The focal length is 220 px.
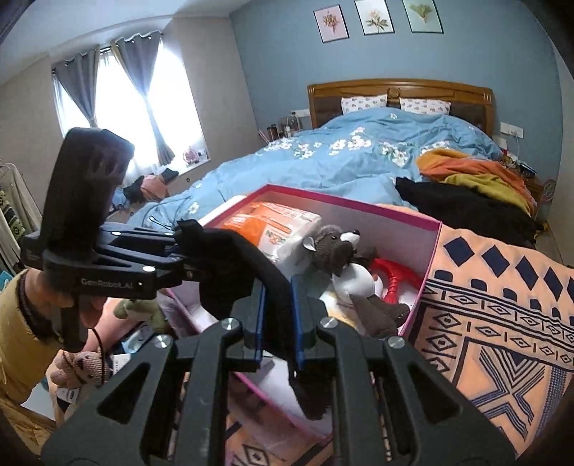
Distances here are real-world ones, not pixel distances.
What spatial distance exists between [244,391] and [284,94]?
8.528ft

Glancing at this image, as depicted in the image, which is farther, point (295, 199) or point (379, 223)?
point (295, 199)

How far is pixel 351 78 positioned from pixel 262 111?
4.108ft

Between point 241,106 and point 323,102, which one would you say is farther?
point 241,106

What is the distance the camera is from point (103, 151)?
10.1 cm

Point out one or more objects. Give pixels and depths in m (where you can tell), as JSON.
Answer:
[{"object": "pink box", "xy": [358, 204], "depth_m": 0.277}, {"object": "brown plush animal", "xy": [341, 247], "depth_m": 0.219}, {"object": "red ring toy", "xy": [394, 272]}, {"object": "orange-and-white pack", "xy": [279, 223], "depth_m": 0.281}, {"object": "patterned orange blanket", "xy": [502, 305]}]

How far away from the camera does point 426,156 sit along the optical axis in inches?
29.29

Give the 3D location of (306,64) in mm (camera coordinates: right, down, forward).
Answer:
(223, -1704, 1766)

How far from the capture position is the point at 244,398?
0.195 m

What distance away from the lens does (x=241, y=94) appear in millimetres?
2321

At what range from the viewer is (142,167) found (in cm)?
197.7

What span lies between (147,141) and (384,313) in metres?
2.572

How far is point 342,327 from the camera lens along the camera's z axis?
3.02 inches

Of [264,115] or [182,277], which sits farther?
[264,115]

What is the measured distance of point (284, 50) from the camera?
177.8cm

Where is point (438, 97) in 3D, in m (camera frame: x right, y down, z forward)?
(1.197, -1.027, 1.173)

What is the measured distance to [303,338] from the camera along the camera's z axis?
0.074m

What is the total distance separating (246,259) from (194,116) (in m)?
2.536
